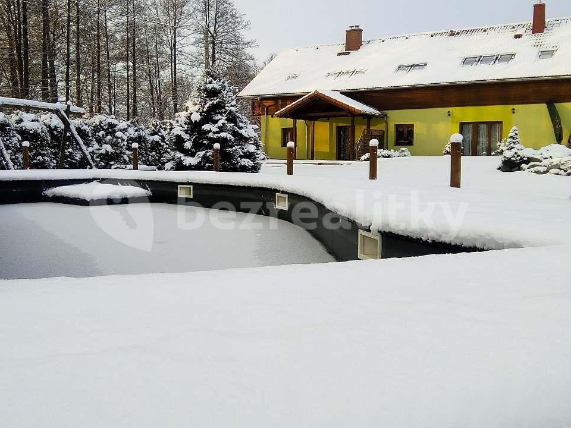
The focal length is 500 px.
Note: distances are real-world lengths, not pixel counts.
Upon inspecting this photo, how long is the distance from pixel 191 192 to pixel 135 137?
8.15 m

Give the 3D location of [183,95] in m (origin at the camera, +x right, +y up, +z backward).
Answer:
(-6.23, 7.24, -30.36)

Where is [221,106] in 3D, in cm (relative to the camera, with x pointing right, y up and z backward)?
(-176, 297, -1367)

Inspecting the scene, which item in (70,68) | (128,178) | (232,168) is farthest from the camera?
(70,68)

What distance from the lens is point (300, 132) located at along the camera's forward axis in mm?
23103

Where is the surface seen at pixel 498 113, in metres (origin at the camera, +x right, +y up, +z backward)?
(8.26, 3.92, -19.49)

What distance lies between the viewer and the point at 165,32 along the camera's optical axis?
28.4 meters

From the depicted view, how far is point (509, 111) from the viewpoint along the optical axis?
1926 cm

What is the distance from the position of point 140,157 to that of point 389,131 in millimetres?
10358

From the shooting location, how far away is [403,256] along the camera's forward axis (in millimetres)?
3665

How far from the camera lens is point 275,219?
777cm

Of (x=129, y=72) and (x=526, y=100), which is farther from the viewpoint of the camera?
(x=129, y=72)

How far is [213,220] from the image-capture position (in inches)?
302

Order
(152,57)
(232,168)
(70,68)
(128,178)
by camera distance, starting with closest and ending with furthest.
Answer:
(128,178) < (232,168) < (70,68) < (152,57)

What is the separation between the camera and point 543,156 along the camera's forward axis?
12163 millimetres

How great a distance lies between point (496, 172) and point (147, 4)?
75.9 feet

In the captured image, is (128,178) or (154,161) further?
(154,161)

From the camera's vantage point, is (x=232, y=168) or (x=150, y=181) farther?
(x=232, y=168)

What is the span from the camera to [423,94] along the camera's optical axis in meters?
20.4

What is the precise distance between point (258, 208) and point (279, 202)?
71cm

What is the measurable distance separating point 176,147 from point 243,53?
1713cm

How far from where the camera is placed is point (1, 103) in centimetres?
1150

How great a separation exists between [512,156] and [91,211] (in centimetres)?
973
